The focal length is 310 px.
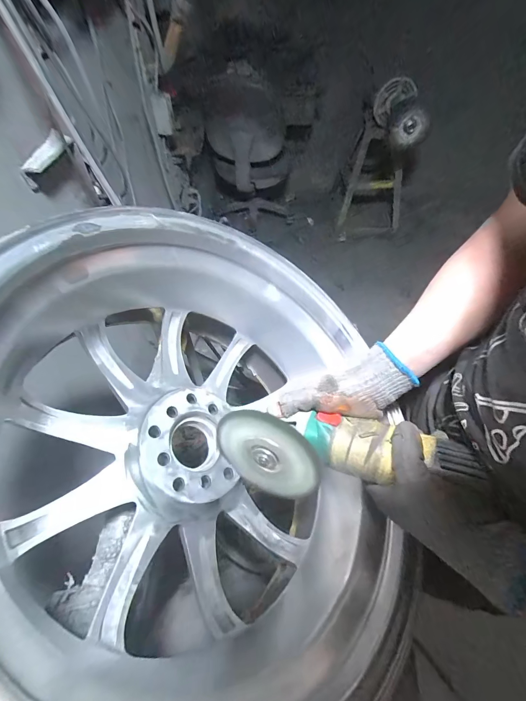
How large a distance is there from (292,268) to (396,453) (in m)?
0.29

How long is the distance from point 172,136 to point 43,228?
956 millimetres

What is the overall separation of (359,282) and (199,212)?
1.05 m

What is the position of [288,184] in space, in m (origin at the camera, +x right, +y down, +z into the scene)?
(0.141, -0.911, 1.718)

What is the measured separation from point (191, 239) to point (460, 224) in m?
2.00

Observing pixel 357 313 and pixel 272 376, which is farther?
pixel 357 313

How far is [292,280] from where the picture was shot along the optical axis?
0.47 m

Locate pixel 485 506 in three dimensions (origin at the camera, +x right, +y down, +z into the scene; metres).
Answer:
(0.198, 0.139, 0.279)

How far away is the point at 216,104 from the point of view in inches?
47.66

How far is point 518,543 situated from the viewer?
259mm

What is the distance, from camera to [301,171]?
171.4 centimetres

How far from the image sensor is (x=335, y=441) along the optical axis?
35.3 cm

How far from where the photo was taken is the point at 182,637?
593 millimetres

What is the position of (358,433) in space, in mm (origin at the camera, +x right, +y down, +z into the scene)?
(107, 93, 350)

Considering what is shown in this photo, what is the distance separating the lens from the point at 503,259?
318 mm

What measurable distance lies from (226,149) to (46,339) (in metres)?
1.42

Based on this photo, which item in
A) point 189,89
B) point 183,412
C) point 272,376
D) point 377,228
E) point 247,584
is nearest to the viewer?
point 183,412

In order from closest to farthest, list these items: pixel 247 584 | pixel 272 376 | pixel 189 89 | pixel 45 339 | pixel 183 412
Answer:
pixel 45 339, pixel 183 412, pixel 272 376, pixel 247 584, pixel 189 89

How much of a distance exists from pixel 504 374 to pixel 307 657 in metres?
0.30

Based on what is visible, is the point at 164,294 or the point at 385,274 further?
the point at 385,274

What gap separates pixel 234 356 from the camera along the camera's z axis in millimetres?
531

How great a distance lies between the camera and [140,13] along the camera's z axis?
0.79 meters

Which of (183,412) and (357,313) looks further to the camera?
(357,313)
